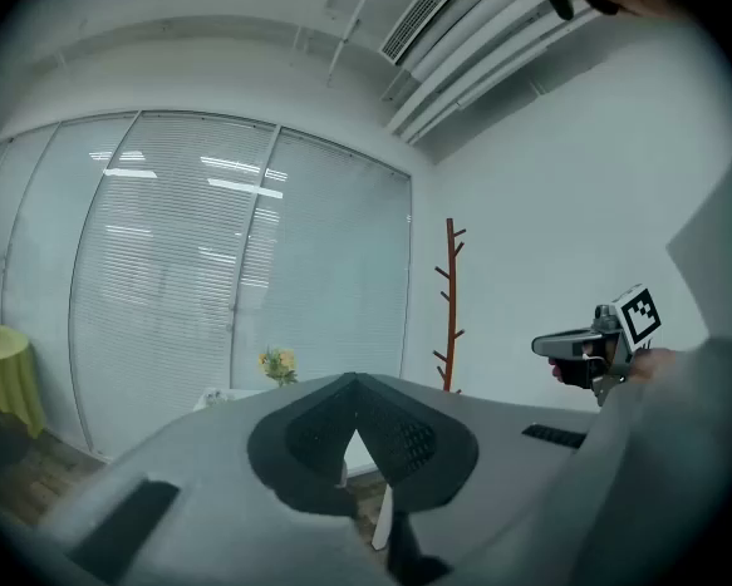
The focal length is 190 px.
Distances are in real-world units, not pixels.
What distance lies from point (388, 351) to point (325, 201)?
42.09 inches

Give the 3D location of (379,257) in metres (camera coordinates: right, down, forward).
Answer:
(0.093, -0.235, 1.248)

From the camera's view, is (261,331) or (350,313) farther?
(350,313)

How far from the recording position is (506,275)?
3.217 feet

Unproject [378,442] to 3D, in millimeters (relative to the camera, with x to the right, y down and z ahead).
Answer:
(7, 76, 83)

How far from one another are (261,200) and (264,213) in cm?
8.8

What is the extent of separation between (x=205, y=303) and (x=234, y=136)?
102.4cm

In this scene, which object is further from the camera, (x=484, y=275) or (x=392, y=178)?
(x=392, y=178)

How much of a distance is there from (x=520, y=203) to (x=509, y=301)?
0.60m

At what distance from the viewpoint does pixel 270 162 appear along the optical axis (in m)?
0.92

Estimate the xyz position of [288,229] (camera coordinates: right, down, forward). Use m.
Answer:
(-0.438, -0.360, 0.979)

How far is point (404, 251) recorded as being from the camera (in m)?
1.35

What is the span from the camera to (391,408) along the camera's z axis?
76 millimetres

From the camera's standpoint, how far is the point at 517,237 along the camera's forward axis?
3.052ft

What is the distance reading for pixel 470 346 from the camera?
1116 millimetres

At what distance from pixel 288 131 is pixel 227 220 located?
2.423 feet

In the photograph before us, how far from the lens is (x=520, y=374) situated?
827 millimetres

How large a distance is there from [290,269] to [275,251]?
5.03 inches

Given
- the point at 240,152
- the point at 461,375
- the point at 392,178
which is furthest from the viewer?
the point at 392,178

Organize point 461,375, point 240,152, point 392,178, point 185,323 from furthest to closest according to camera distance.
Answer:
1. point 392,178
2. point 461,375
3. point 240,152
4. point 185,323

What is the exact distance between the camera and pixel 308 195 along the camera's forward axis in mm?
1030

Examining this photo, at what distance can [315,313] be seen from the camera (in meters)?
1.05

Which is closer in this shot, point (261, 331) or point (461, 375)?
point (261, 331)
